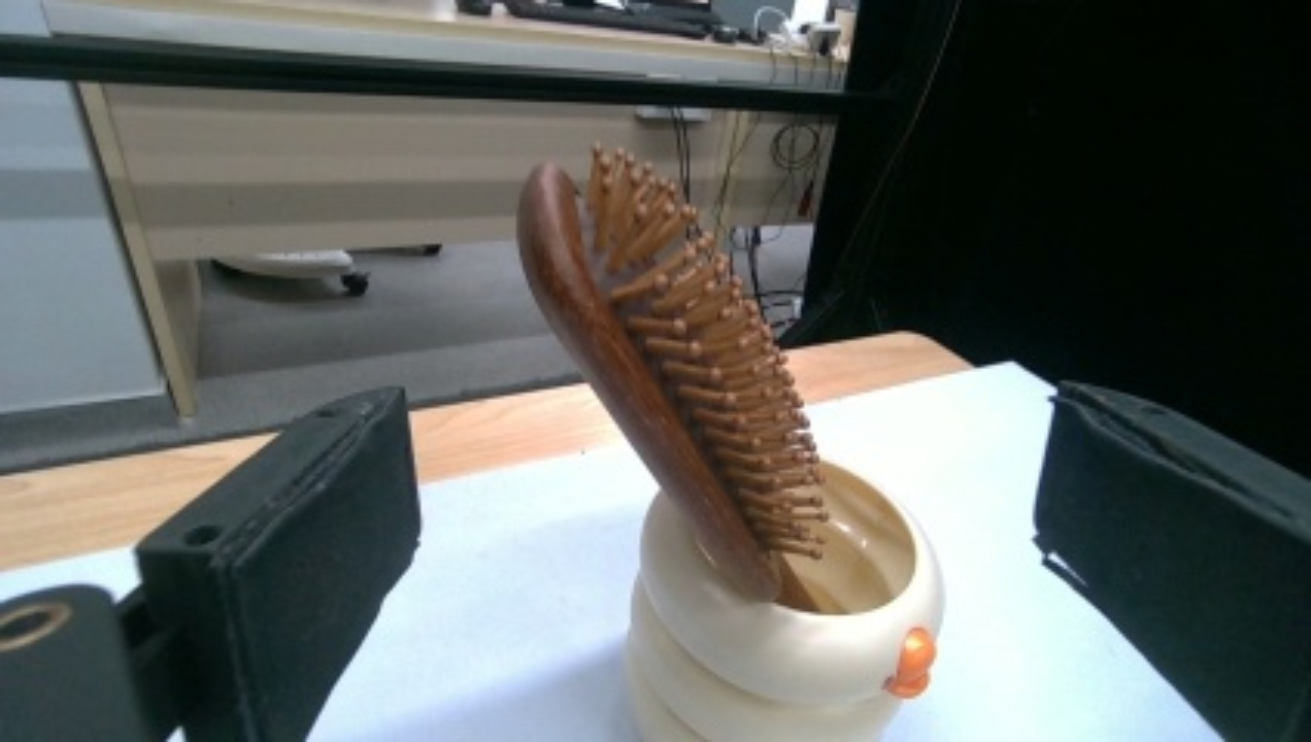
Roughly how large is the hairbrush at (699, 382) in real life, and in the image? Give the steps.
Physical size ~ 12.1 cm
Edges: (554, 164), (816, 557)
Size in pixels = sqrt((816 - 554)**2 + (557 - 164)**2) = 472 px
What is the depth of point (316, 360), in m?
1.501
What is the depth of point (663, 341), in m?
0.140
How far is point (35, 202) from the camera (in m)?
1.011
